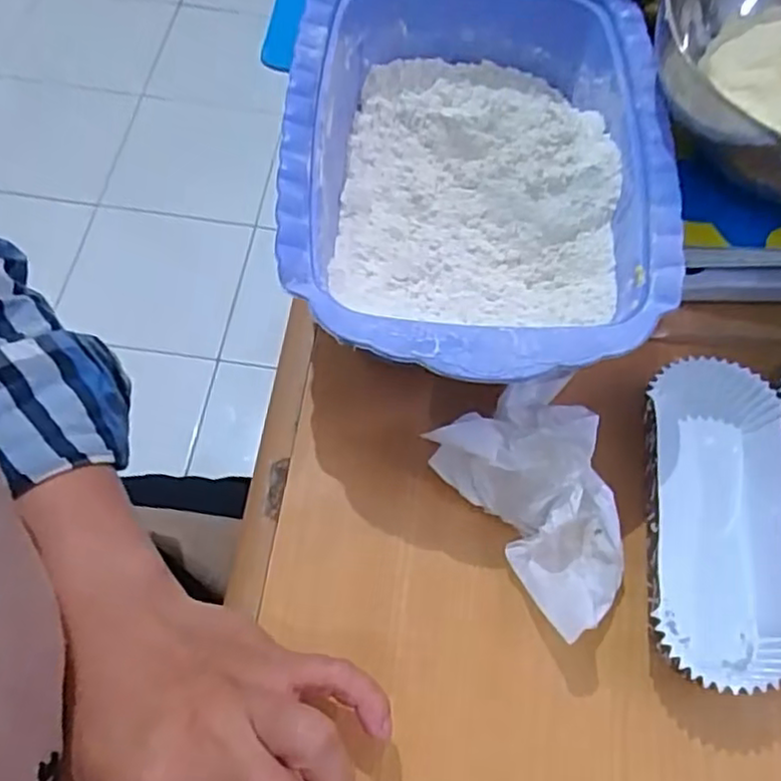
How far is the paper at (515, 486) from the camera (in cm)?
30.0
